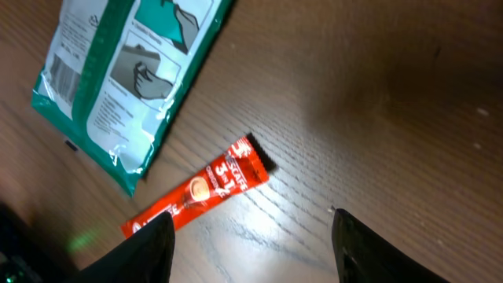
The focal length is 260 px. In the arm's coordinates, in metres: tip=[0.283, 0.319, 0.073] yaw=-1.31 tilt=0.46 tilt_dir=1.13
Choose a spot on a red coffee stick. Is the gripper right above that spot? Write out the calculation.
Red coffee stick: at (236, 171)
Going straight down, the gripper lands at: (293, 176)
Gap right in the image ~ -0.037 m
Gap up in the image ~ 0.003 m
Image right, in the arm's axes = (cos(yaw), sin(yaw)) = (cos(-1.31), sin(-1.31)) = (0.258, -0.966)
Image up, in the arm's axes = (-sin(yaw), cos(yaw)) = (0.966, 0.258)
Move = gap right * image right + gap up * image up = -0.037 * (0.258, -0.966) + 0.003 * (0.966, 0.258) = (-0.007, 0.037) m
New position = tip + move = (0.283, 0.319) + (-0.007, 0.037) = (0.276, 0.356) m
Distance to move = sqrt((-0.007)**2 + 0.037**2) = 0.038 m
Lined up (within 0.02 m)? 0.038 >= 0.02, so no
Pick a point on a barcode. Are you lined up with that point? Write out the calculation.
Barcode: at (65, 79)
Going straight down, the gripper lands at: (293, 176)
Gap right in the image ~ -0.189 m
Gap up in the image ~ 0.068 m
Image right, in the arm's axes = (cos(yaw), sin(yaw)) = (cos(-1.31), sin(-1.31)) = (0.258, -0.966)
Image up, in the arm's axes = (-sin(yaw), cos(yaw)) = (0.966, 0.258)
Move = gap right * image right + gap up * image up = -0.189 * (0.258, -0.966) + 0.068 * (0.966, 0.258) = (0.017, 0.200) m
New position = tip + move = (0.283, 0.319) + (0.017, 0.200) = (0.300, 0.519) m
Distance to move = sqrt(0.017**2 + 0.200**2) = 0.201 m
Lined up (within 0.02 m)? 0.201 >= 0.02, so no
